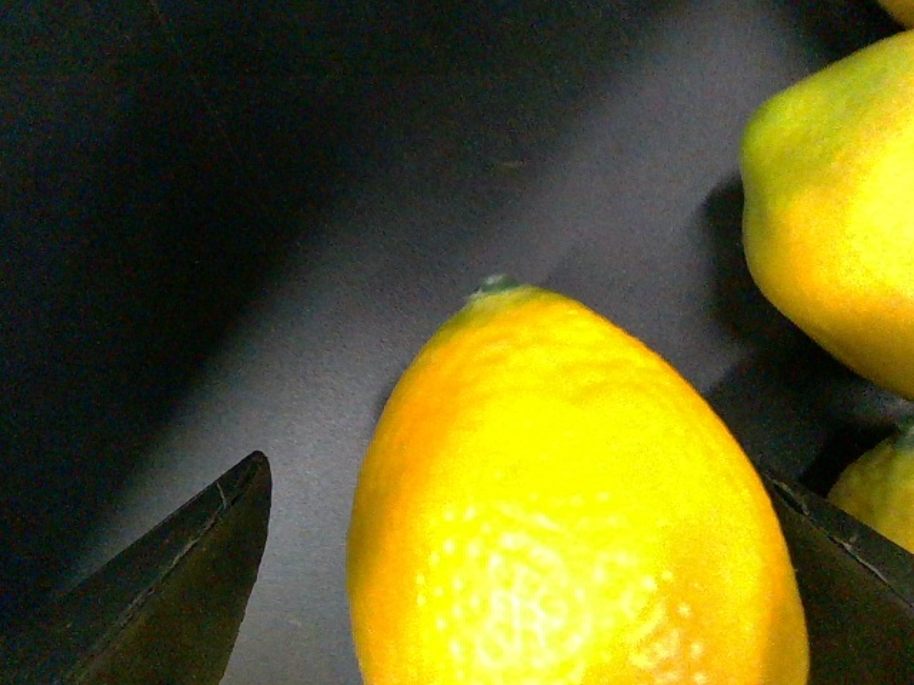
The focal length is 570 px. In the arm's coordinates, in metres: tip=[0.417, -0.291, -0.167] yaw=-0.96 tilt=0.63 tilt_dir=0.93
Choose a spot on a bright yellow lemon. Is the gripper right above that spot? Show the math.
Bright yellow lemon: at (557, 484)
Going straight down, the gripper lands at: (502, 476)
Gap right in the picture ≈ 0.011 m
Gap up in the picture ≈ 0.005 m
Picture right, in the arm's axes = (cos(yaw), sin(yaw)) = (cos(-0.96), sin(-0.96)) = (0.574, -0.819)
Picture up, in the arm's axes = (-sin(yaw), cos(yaw)) = (0.819, 0.574)
Move = gap right × picture right + gap up × picture up = 0.011 × (0.574, -0.819) + 0.005 × (0.819, 0.574) = (0.010, -0.006) m
Goal = tip + move = (0.417, -0.291) + (0.010, -0.006) = (0.427, -0.297) m
Length of the move = √(0.010² + (-0.006)²) = 0.012 m
Lined up (within 0.02 m)? 0.012 < 0.02, so yes
